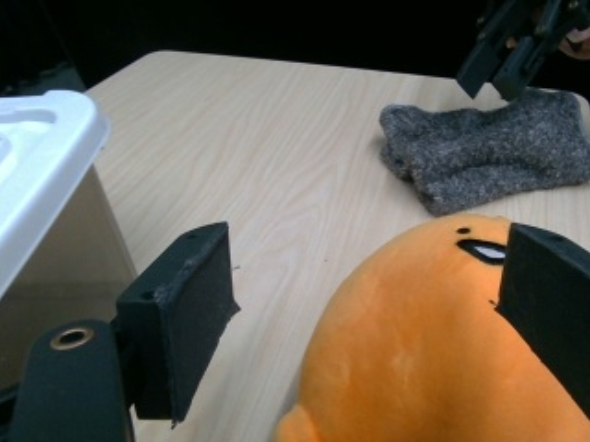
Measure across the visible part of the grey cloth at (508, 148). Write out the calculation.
Actual size ≈ 16.8 cm
Endpoints: (385, 163), (586, 140)
Apparent size = √((586 - 385)² + (163 - 140)²) = 202 px
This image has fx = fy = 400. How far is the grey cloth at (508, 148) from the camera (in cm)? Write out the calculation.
Distance = focal length · actual size / apparent size = 400 · 16.8 / 202 = 33.3 cm
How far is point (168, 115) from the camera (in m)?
0.46
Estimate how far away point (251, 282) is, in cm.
28.2
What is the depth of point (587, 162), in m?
0.33
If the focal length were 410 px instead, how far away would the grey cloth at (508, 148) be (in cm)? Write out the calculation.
Distance = focal length · actual size / apparent size = 410 · 16.8 / 202 = 34.1 cm
